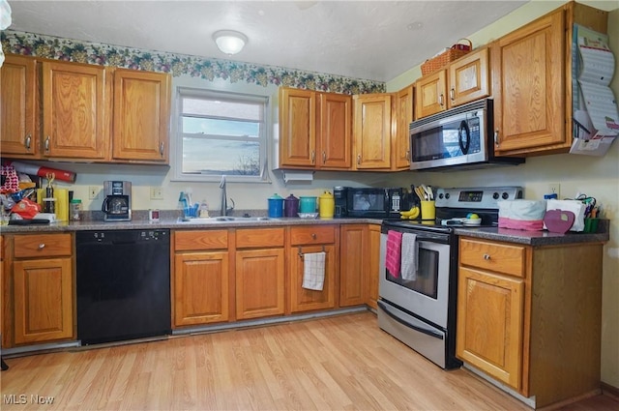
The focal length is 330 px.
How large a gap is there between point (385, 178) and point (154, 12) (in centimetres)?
270

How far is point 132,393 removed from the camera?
1.81 m

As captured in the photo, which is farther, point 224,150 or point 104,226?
point 224,150

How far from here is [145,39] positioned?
2760 mm

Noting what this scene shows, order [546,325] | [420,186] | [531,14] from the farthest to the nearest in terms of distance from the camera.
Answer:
[420,186], [531,14], [546,325]

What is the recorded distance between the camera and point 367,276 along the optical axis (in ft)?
10.1

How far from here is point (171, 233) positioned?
2.50 meters

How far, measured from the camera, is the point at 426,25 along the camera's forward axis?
2.51 meters

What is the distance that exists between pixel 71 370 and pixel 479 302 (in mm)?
2517

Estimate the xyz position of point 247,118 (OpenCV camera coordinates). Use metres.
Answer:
(-0.64, -0.89, 3.37)

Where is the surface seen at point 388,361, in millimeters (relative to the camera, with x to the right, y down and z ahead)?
(528, 1043, 2199)

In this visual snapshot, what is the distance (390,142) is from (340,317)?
1739 millimetres

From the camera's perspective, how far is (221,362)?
2162 millimetres

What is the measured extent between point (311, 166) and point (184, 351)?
191 centimetres

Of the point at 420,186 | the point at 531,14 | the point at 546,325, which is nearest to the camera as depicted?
the point at 546,325

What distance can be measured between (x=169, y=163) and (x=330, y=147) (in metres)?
1.50

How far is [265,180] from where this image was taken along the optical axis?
336 cm

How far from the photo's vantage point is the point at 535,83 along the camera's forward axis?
1898mm

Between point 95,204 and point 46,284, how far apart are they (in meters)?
0.81

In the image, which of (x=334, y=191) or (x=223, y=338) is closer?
(x=223, y=338)

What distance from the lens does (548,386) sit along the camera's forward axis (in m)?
1.72

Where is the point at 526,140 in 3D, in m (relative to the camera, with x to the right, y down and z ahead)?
(1.29, -0.39, 1.96)

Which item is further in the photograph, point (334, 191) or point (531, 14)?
point (334, 191)
